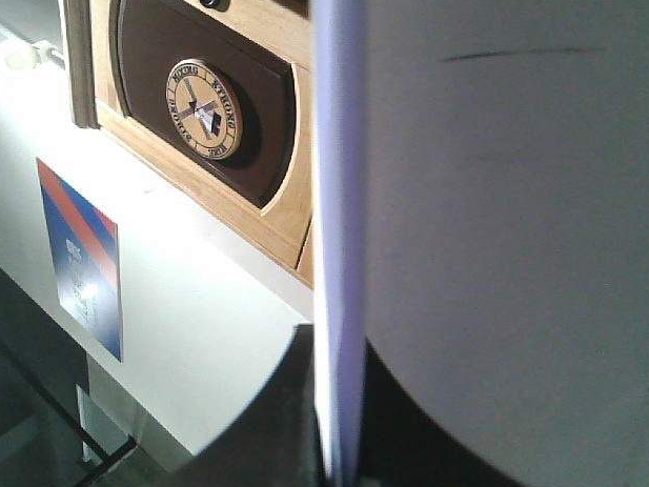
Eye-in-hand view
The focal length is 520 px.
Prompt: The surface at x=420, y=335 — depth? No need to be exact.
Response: Depth: 21 centimeters.

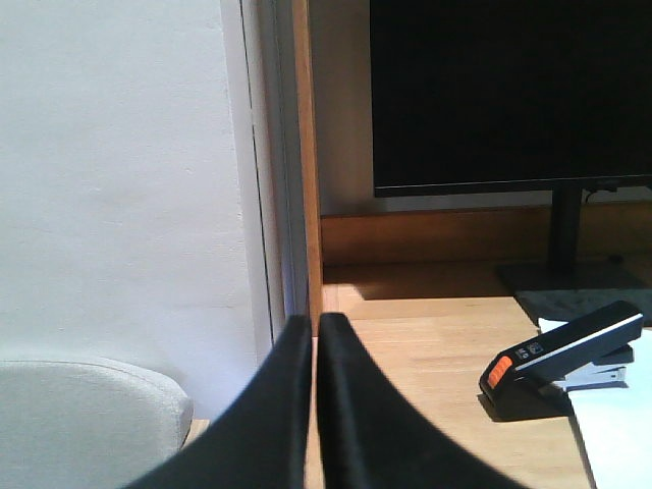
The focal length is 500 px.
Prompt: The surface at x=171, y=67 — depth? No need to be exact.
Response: Depth: 50 centimeters.

